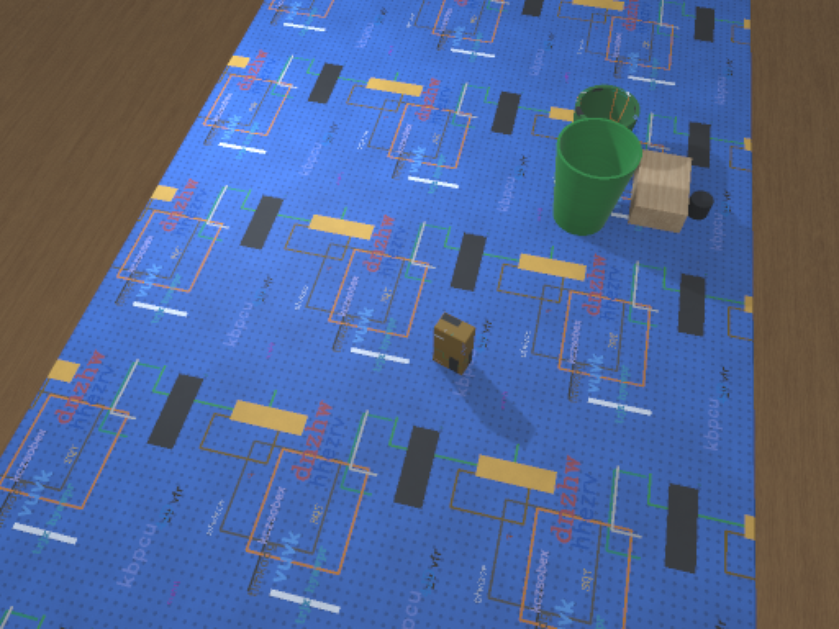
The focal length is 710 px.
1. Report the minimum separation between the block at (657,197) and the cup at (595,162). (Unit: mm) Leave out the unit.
20
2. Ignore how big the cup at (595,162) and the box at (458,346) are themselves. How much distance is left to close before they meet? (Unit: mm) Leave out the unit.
192
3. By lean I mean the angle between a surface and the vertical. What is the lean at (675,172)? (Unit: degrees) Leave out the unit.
90
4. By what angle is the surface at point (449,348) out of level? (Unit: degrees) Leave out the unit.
90
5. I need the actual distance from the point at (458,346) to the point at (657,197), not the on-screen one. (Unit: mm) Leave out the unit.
306
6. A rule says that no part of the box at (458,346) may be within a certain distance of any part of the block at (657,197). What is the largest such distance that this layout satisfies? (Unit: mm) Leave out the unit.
257
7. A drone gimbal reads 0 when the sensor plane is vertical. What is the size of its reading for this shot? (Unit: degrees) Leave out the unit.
58
